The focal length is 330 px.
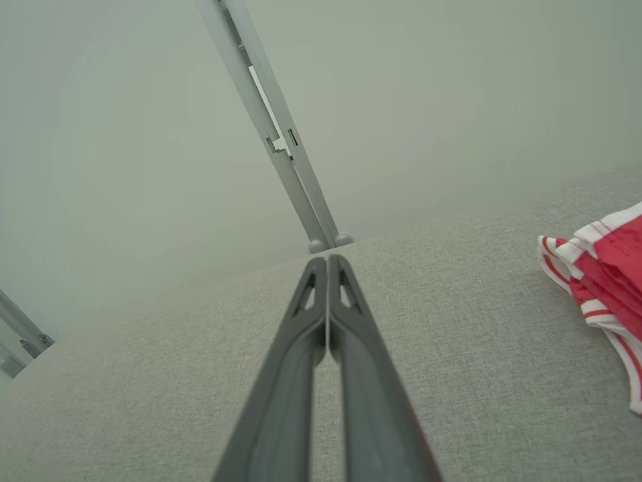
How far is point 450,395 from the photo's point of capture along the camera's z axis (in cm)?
21.5

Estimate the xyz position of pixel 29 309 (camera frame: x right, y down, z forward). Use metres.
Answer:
(-0.934, 0.220, 1.010)

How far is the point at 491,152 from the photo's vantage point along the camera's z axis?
0.666 metres

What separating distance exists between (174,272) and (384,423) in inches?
36.70

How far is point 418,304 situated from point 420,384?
0.080 m

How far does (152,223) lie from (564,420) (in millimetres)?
865

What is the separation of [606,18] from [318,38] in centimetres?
49.7

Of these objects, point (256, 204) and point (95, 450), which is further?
point (256, 204)

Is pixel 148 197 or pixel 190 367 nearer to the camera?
pixel 190 367

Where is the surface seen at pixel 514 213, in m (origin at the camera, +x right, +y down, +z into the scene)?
(0.216, -0.030, 0.369)

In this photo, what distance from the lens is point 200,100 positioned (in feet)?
2.212

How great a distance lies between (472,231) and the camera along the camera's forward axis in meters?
0.367

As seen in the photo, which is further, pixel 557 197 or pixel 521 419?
pixel 557 197

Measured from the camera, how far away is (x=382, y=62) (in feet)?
1.993

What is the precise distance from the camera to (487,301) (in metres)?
0.268

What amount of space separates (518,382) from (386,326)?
4.12 inches

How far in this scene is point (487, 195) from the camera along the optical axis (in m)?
0.705

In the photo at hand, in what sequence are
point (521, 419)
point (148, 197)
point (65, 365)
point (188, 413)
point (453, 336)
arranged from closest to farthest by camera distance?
1. point (521, 419)
2. point (453, 336)
3. point (188, 413)
4. point (65, 365)
5. point (148, 197)

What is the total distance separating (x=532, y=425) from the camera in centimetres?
18.3

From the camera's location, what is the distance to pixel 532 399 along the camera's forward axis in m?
0.195

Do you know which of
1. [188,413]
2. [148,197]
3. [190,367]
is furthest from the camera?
[148,197]

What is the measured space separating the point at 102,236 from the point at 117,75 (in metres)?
0.415

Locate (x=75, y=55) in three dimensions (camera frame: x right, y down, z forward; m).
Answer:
(-0.507, -0.384, 0.649)
